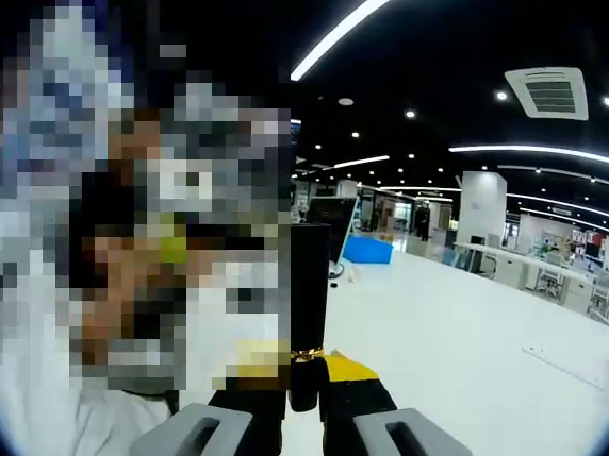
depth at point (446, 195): 4.88 meters
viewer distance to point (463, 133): 2.95 meters
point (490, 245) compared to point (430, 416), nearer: Point (430, 416)
